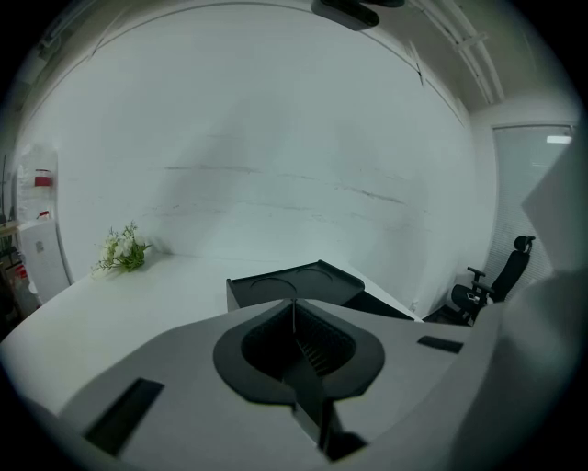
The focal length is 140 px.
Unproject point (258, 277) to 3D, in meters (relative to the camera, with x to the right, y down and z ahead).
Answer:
(-0.062, 0.076, 0.238)

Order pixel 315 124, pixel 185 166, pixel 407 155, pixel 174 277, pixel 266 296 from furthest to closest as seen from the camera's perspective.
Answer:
pixel 407 155, pixel 315 124, pixel 185 166, pixel 174 277, pixel 266 296

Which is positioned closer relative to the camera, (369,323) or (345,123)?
(369,323)

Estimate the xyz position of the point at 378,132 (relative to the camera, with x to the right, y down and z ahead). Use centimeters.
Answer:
(33.3, -40.2, 42.6)

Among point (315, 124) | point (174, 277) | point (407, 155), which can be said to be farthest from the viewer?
point (407, 155)

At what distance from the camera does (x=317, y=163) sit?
1.357 feet

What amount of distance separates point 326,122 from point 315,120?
39 mm

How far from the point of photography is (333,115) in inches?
15.03

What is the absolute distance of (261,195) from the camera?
404 millimetres

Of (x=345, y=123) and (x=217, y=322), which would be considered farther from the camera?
(x=345, y=123)

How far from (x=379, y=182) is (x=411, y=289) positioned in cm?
72.1

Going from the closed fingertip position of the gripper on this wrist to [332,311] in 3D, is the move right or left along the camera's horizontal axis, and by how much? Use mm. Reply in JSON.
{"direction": "right", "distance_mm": 18}

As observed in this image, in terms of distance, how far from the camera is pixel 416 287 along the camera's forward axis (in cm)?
71.0

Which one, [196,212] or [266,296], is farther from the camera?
[196,212]

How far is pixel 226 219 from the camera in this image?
399 millimetres

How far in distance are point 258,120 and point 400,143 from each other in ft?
1.919

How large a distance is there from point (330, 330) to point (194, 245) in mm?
474

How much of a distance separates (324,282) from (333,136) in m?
0.453

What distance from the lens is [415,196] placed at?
0.532 metres

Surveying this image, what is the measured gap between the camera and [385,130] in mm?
429

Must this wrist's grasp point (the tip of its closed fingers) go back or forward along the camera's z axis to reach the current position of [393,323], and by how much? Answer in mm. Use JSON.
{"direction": "back", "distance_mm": 49}

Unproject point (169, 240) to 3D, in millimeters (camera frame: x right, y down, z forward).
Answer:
(-413, 20, 373)

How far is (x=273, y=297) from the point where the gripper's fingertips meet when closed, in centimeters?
10.2

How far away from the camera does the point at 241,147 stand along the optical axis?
357 millimetres

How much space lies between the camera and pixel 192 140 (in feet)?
1.041

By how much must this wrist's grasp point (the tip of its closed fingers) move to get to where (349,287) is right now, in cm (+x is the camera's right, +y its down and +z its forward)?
(9.7, 4.6, 13.1)

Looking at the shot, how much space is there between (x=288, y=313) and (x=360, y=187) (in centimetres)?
50.0
